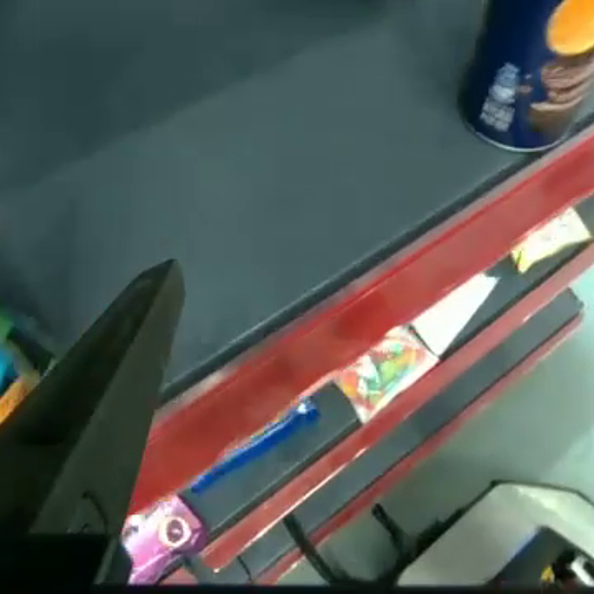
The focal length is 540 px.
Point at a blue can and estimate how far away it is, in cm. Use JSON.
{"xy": [545, 66], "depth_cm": 26.4}
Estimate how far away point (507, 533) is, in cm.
89.9
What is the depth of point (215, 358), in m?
0.24
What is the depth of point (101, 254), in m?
0.26
